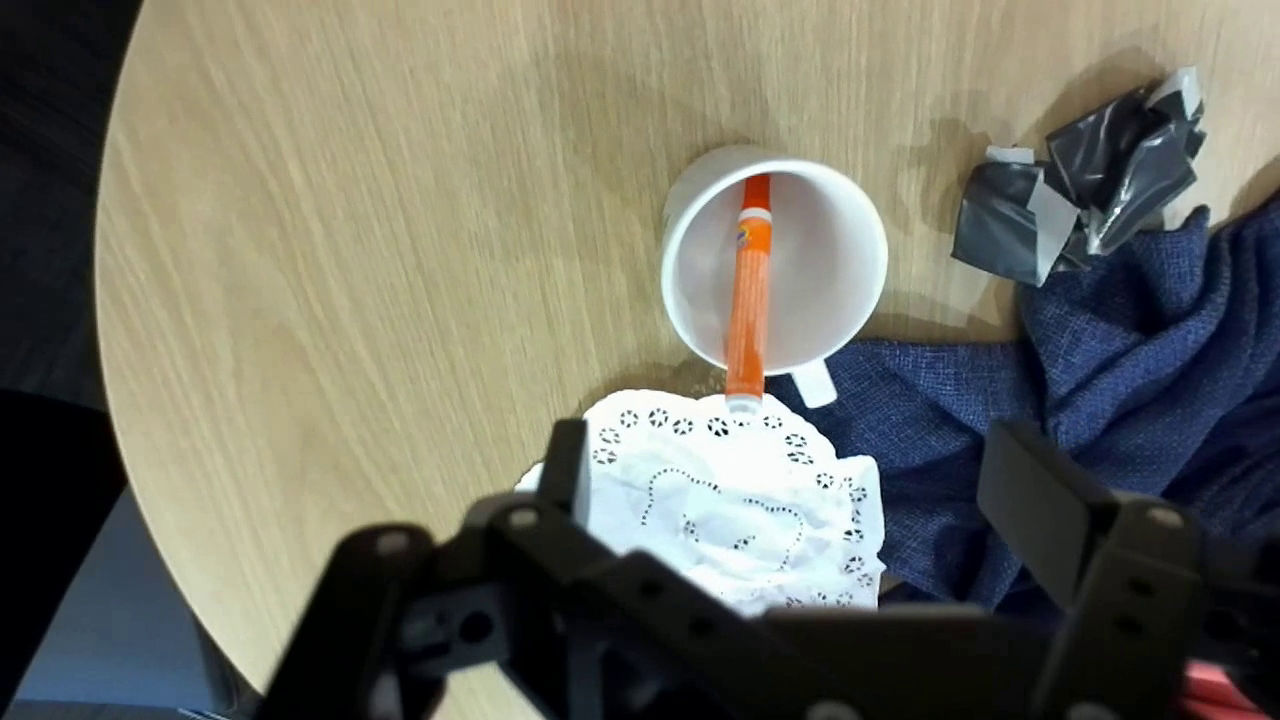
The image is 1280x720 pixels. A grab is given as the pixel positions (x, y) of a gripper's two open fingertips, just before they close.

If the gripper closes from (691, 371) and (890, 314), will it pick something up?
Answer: Yes

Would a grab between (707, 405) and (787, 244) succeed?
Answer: Yes

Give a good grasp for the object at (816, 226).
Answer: [[690, 369], [889, 313]]

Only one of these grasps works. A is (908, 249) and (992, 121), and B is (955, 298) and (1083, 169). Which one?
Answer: B

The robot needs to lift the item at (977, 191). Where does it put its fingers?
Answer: [[934, 233], [1083, 184]]

